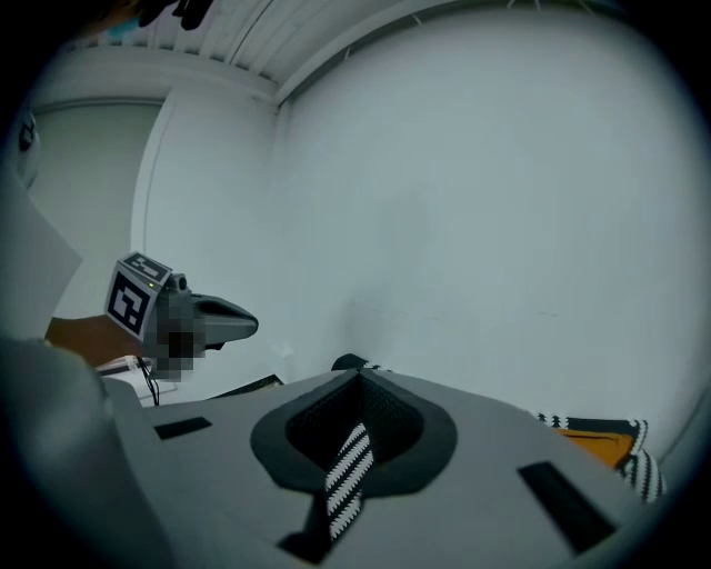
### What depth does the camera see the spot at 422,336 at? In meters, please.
Approx. 0.648 m

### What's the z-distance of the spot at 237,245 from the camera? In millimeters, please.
Approx. 1002 mm

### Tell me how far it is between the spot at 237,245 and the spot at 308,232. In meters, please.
Approx. 0.529 m

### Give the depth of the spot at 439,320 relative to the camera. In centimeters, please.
Approx. 60.5 cm

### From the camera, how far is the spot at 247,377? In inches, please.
Approx. 45.2 in

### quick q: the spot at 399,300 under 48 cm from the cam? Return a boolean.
False

